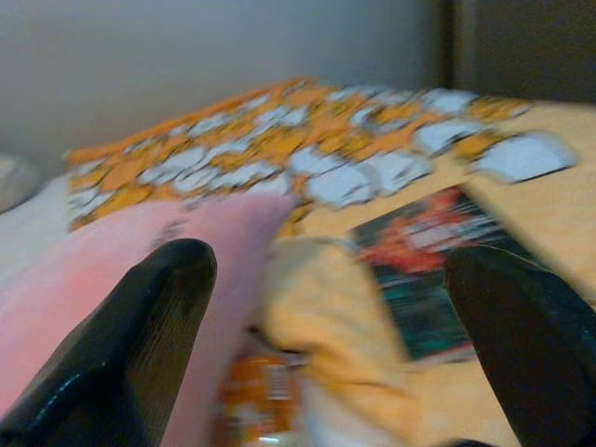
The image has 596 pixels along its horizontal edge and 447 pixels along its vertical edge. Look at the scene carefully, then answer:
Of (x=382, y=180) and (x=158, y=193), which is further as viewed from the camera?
(x=158, y=193)

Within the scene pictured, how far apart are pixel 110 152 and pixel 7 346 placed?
0.961 meters

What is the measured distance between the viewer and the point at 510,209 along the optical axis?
16.83 inches

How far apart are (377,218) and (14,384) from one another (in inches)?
14.11

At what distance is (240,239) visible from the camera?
0.300 metres

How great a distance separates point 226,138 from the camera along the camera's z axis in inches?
36.30

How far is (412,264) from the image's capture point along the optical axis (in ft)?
1.187

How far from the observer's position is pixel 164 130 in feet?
3.617

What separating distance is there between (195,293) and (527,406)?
73 mm

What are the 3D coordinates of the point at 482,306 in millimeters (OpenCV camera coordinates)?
(42, 19, 88)

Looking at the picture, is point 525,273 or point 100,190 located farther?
point 100,190

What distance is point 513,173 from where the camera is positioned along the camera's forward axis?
0.484 m

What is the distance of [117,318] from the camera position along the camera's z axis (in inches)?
2.50

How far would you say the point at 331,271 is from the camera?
380mm

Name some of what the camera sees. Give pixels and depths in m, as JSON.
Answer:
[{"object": "bottle", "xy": [262, 406], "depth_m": 0.260}]

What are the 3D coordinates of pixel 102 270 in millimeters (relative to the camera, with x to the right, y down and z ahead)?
(-131, 30, 245)

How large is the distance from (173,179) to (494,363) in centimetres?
77.6

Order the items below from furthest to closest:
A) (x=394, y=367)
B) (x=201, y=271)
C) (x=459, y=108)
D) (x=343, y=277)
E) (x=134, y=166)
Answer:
1. (x=134, y=166)
2. (x=459, y=108)
3. (x=343, y=277)
4. (x=394, y=367)
5. (x=201, y=271)
